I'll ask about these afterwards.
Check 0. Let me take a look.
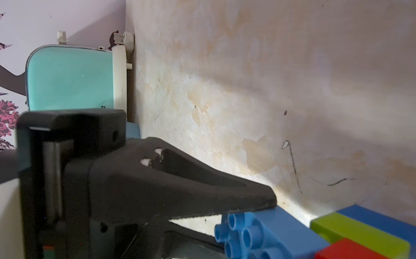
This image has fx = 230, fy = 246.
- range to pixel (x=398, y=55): 4.1 inches.
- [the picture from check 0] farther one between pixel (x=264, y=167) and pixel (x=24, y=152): Pixel (x=264, y=167).
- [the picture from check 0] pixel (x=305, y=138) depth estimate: 5.7 inches.
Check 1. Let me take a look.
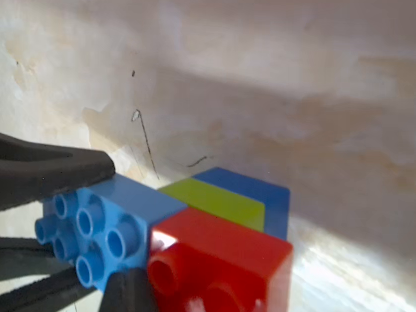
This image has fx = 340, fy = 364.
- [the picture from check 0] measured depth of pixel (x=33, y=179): 3.4 inches.
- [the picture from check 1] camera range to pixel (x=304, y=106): 4.9 inches.
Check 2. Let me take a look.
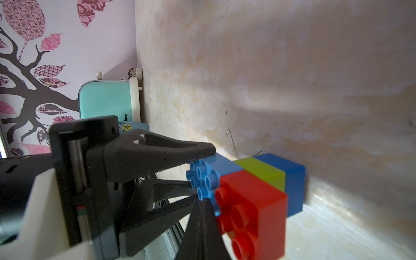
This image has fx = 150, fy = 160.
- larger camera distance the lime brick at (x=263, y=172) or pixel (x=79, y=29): Pixel (x=79, y=29).
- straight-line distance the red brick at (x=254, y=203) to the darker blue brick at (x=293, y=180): 1.9 inches.
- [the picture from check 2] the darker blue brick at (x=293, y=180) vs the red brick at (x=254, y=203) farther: The darker blue brick.
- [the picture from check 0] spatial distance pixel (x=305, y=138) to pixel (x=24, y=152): 5.6 inches.
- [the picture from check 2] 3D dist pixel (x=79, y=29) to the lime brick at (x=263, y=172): 29.3 inches.
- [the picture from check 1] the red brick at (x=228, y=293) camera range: 3.2 inches.
